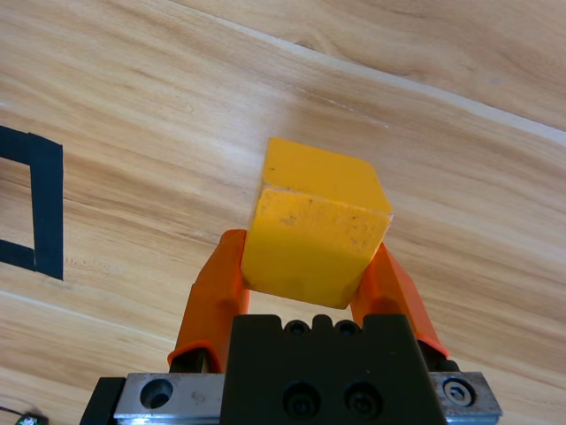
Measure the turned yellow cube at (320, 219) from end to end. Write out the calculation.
True span ≈ 5.6 cm
Edges: (302, 300), (336, 153)
Span in pixels = sqrt((336 - 302)^2 + (300 - 153)^2) = 151 px
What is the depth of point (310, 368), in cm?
7.0
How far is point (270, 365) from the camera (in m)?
0.071
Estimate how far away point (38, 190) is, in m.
0.211
